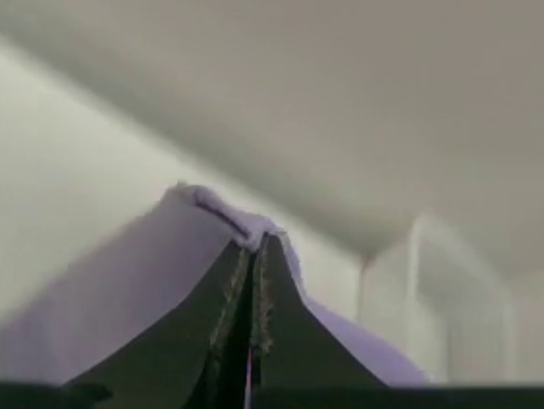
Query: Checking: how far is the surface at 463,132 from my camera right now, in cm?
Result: Its depth is about 75.2 cm.
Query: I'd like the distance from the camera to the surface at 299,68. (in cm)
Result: Close to 68.6 cm.
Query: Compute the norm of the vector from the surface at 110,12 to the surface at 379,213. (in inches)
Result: roughly 17.4 in
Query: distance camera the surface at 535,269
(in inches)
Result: Its depth is about 41.3 in.
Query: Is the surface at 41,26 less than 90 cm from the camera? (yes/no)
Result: yes
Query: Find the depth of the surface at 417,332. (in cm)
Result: Looks like 105.2 cm.
